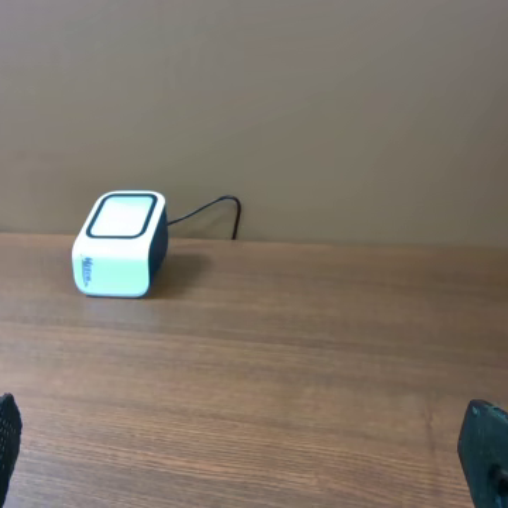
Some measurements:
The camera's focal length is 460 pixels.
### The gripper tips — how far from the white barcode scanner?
around 16.6 inches

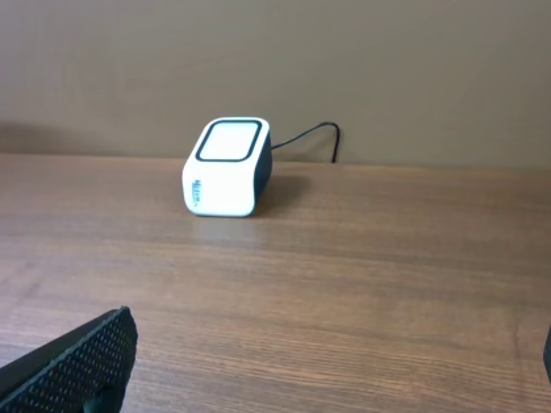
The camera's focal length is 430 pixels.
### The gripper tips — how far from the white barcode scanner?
around 16.6 inches

